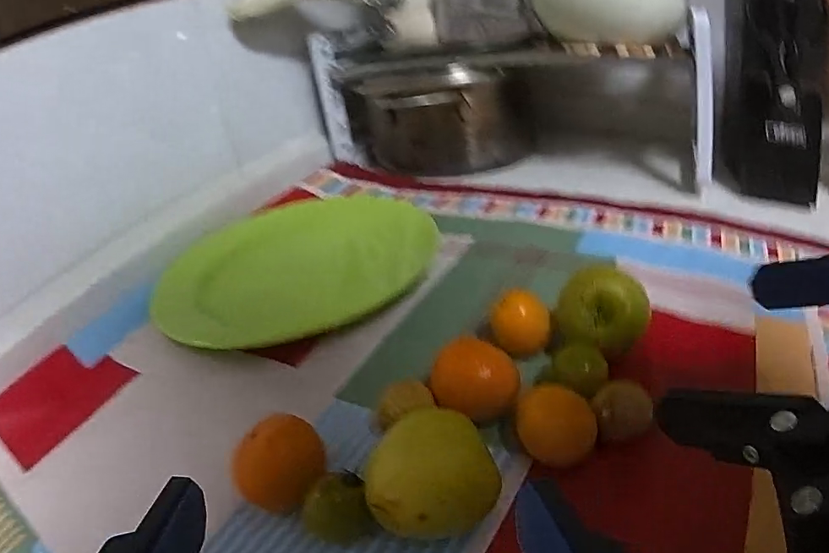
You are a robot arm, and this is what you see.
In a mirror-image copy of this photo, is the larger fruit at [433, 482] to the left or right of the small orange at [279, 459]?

Left

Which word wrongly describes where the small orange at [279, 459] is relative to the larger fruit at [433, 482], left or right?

Right

